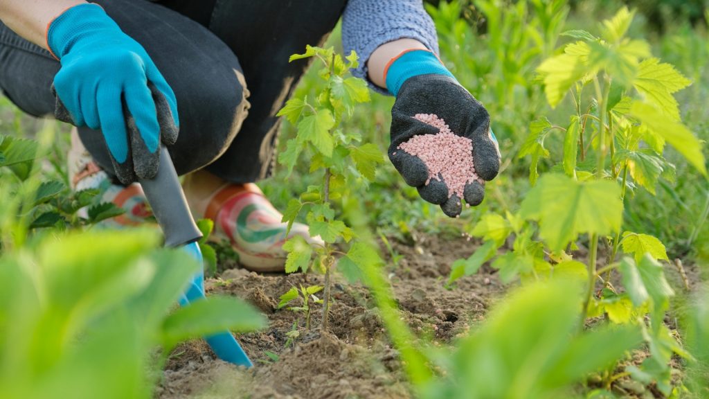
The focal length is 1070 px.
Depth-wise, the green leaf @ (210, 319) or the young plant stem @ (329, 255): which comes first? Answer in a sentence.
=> Between the green leaf @ (210, 319) and the young plant stem @ (329, 255), the one that comes first in depth is the green leaf.
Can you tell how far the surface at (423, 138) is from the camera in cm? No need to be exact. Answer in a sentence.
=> The estimated depth of the surface at (423, 138) from the camera is 127cm.
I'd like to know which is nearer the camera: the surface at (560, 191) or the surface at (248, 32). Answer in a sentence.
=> Of the surface at (248, 32) and the surface at (560, 191), the one nearer the lens is the surface at (560, 191).
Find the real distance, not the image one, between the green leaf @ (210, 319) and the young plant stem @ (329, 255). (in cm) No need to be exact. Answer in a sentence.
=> The straight-line distance between the green leaf @ (210, 319) and the young plant stem @ (329, 255) is 36cm.
